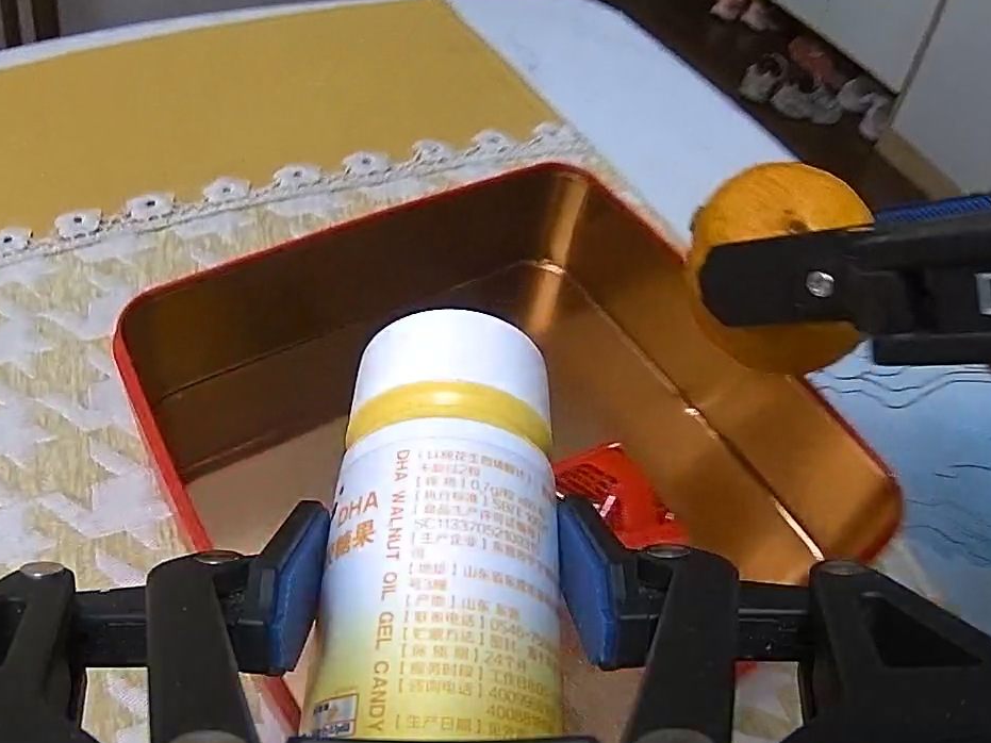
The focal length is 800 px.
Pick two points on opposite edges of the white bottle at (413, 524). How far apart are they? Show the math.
Actual size ≈ 3.7 cm
Endpoints: (332, 524), (555, 524)
Size in the image = 555 - 332 = 223 px
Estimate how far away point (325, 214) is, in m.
0.360
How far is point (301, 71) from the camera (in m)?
0.439
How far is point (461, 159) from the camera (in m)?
0.399
